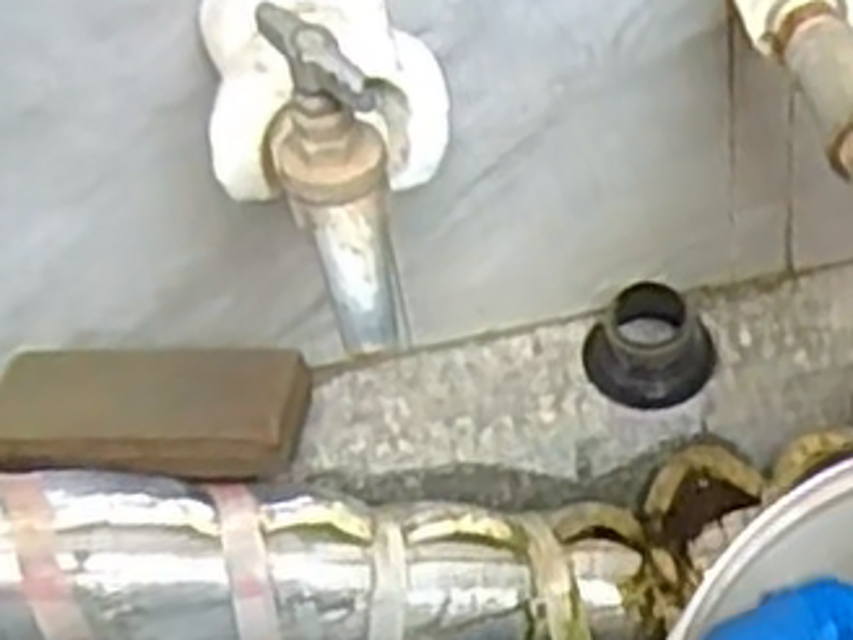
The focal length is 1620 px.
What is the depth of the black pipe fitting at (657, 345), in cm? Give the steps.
Edges: (580, 350), (717, 351)
Physical span: about 5.8 cm
Span in pixels = sqrt((717 - 580)^2 + (351 - 350)^2) = 137 px
Depth = focal length * physical span / span in pixels = 1620 * 5.8 / 137 = 68.6 cm
